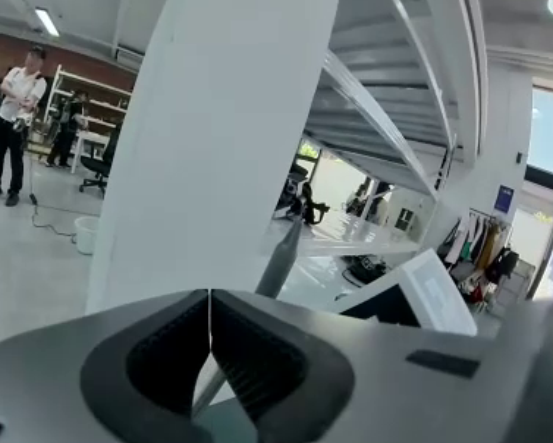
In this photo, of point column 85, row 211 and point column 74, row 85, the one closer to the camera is point column 85, row 211.
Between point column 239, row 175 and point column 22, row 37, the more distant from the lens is point column 22, row 37.
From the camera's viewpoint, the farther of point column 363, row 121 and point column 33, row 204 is point column 33, row 204.
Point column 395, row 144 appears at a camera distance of 0.77 m.
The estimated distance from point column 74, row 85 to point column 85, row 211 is 3.27 m.
